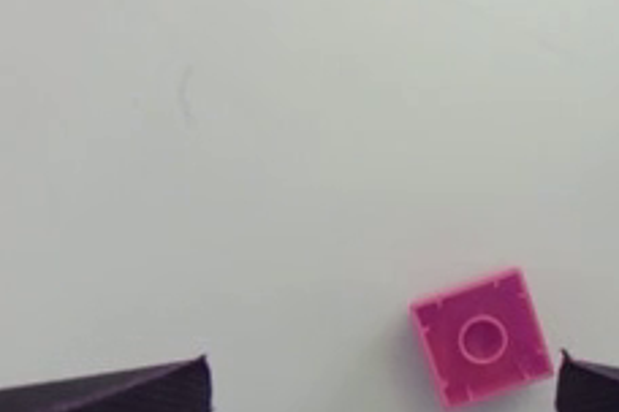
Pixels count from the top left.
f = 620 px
[INFO] the red brick near x=479, y=340 breadth (m): 0.033
